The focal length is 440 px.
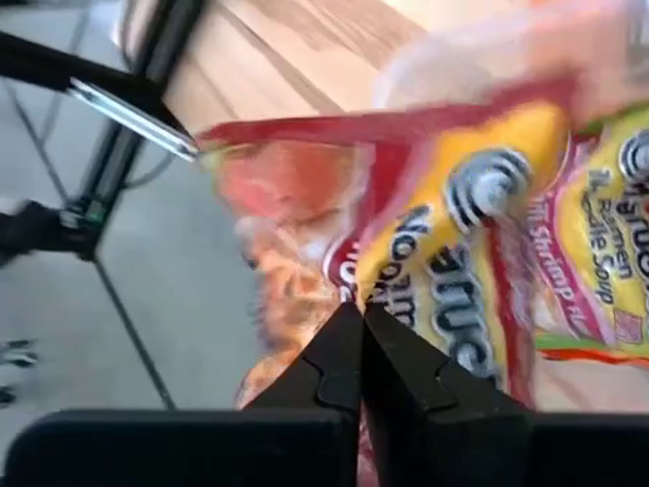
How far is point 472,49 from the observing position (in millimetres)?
325

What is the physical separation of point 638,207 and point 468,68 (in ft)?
0.593

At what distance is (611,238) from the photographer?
19.3 centimetres

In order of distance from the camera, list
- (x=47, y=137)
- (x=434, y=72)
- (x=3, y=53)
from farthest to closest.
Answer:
(x=47, y=137), (x=3, y=53), (x=434, y=72)

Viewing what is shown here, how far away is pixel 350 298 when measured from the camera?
0.360 feet

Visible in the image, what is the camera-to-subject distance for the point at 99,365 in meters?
2.406

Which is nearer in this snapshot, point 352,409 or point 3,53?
point 352,409

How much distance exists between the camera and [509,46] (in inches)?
12.21

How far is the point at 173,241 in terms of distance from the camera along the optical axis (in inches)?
77.97

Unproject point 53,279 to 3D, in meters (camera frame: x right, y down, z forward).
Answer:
(-1.710, 0.227, 2.742)

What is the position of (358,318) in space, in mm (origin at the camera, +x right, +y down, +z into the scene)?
(7, 16, 96)

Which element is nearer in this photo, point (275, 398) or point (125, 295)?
point (275, 398)

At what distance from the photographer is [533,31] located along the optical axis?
0.986 ft

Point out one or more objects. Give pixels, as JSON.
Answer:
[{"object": "ramen packet", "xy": [353, 290]}]

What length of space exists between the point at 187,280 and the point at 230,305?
0.972ft

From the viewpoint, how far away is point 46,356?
280.1cm

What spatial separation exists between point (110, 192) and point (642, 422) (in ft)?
2.229

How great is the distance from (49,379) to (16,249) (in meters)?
2.719
